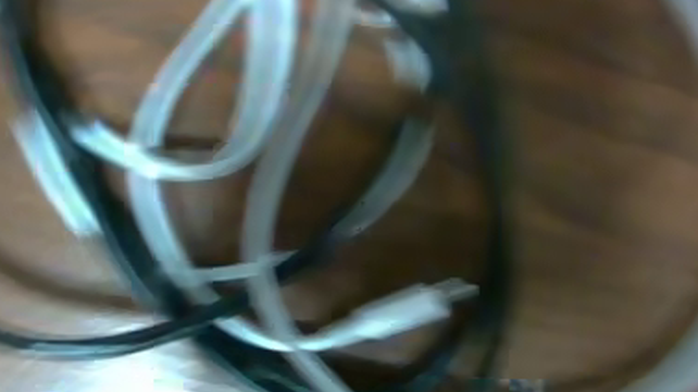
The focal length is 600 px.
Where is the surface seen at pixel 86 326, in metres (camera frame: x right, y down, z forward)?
(-0.061, 0.030, 0.131)

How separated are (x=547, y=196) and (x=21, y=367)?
0.413 ft

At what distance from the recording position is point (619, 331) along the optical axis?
0.453 feet

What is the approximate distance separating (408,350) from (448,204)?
34 mm

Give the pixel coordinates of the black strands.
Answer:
(124,343)

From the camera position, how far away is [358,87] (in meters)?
0.14

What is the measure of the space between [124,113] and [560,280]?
0.340ft

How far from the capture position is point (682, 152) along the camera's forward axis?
0.458ft

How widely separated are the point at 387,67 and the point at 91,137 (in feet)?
0.23

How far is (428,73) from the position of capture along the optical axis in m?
0.14

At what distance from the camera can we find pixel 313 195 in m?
0.14

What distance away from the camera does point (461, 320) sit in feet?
0.45

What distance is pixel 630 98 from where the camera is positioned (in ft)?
0.46

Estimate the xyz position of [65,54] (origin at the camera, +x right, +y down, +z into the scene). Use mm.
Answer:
(-65, -33, 132)

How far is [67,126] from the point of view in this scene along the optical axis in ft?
0.43
